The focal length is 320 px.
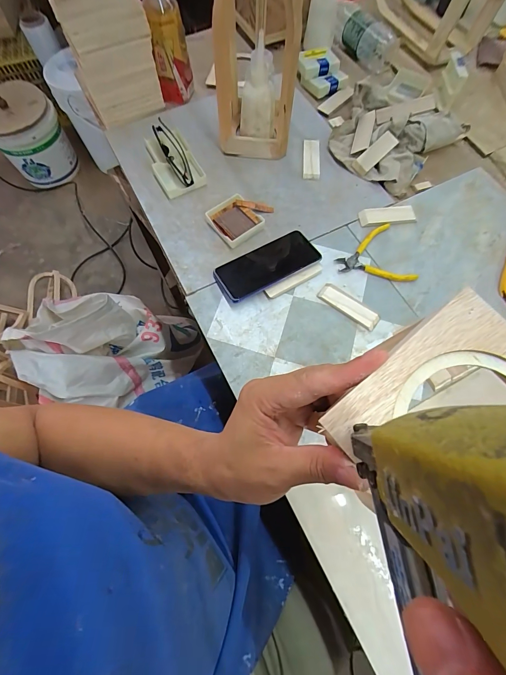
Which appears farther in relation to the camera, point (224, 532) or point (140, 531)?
point (224, 532)

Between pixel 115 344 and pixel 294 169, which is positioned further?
pixel 115 344

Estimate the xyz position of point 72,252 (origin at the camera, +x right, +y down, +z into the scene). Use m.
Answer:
(-0.788, -0.369, 1.380)

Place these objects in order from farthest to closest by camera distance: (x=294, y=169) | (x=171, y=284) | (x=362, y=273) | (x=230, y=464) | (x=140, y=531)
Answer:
(x=171, y=284) > (x=294, y=169) > (x=362, y=273) > (x=140, y=531) > (x=230, y=464)

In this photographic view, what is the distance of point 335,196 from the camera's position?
0.551 m

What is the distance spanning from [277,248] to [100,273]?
1069 mm

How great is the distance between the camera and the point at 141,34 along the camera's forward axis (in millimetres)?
525

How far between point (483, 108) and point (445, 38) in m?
0.156

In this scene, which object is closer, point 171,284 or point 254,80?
point 254,80

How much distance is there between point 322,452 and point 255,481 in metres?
0.053

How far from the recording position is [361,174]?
575 mm

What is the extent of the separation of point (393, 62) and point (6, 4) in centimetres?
170.7

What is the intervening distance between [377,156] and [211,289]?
38.6cm

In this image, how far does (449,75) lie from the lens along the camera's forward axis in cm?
60.7

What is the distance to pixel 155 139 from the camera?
57.2 cm

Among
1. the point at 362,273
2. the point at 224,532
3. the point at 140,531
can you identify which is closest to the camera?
the point at 140,531

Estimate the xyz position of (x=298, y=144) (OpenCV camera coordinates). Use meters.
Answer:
(0.086, -0.365, 0.597)

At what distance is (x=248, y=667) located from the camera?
0.394 meters

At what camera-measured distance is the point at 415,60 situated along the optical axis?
682 mm

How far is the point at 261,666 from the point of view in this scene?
0.414 m

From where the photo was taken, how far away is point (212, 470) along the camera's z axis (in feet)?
0.771

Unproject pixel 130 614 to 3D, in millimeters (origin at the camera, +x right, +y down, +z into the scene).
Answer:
(-80, 180, 206)

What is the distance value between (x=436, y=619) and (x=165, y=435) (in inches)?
9.16
